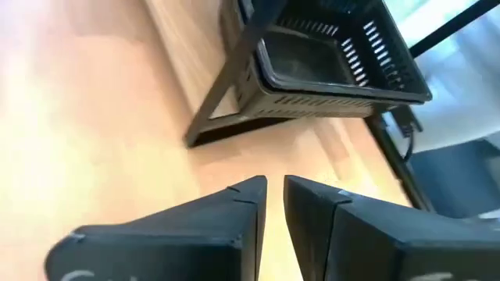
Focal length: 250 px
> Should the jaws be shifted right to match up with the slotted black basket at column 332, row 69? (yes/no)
yes
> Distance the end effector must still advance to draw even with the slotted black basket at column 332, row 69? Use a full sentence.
Counting only the direction the gripper points, the slotted black basket at column 332, row 69 is ahead of the jaw tips by 16.7 centimeters.
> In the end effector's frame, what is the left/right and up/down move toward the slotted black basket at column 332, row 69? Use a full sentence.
To line the gripper up with the slotted black basket at column 332, row 69 in its own frame, it should move 6.9 centimeters to the right and 4.0 centimeters up.
